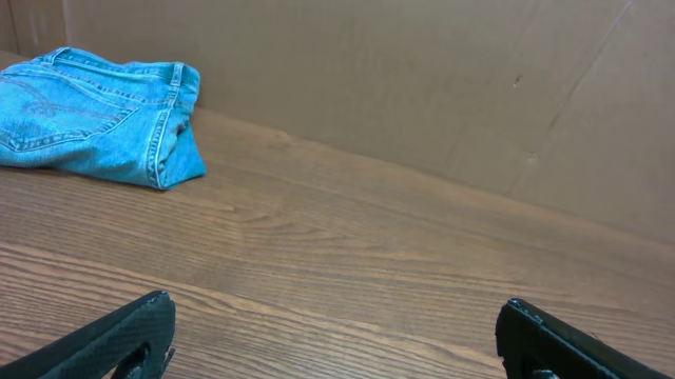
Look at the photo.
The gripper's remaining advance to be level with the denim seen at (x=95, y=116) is 12 in.
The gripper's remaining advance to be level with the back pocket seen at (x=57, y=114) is 11 in.
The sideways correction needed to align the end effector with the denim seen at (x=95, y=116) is 11 in left.
